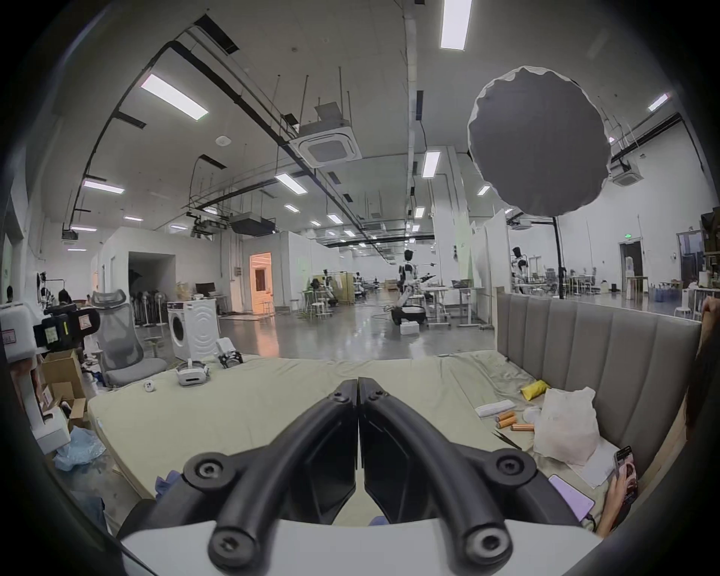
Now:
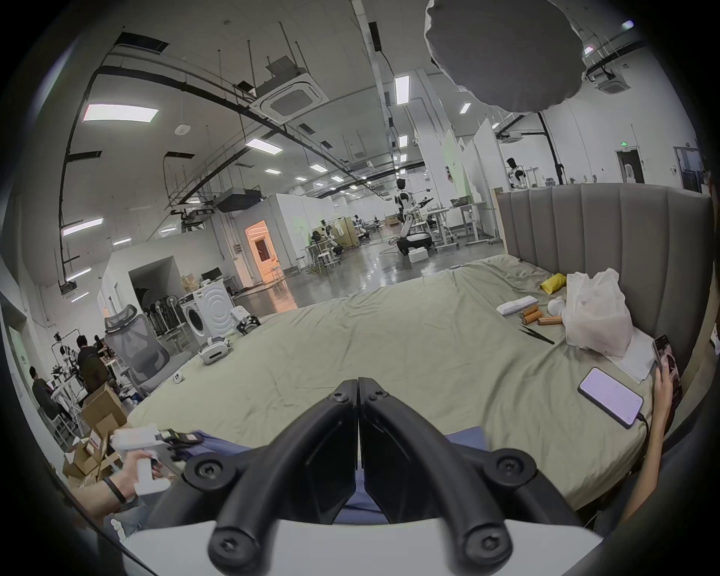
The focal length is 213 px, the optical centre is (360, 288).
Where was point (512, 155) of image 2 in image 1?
[518, 243]
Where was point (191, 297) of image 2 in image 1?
[181, 306]
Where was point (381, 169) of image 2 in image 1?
[393, 234]
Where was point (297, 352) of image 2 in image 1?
[275, 406]
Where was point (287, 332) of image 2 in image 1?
[268, 381]
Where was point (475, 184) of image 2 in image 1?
[478, 269]
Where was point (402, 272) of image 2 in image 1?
[390, 342]
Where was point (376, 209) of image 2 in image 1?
[378, 270]
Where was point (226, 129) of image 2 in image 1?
[261, 155]
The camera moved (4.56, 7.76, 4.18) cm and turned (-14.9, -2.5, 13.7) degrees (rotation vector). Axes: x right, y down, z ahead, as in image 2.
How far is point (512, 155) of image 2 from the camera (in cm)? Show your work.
In image 1: (518, 243)
Lens distortion: too large to triangulate
Depth ≈ 647.7 cm
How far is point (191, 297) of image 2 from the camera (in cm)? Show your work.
In image 1: (181, 306)
Lens distortion: too large to triangulate
Depth ≈ 233.8 cm
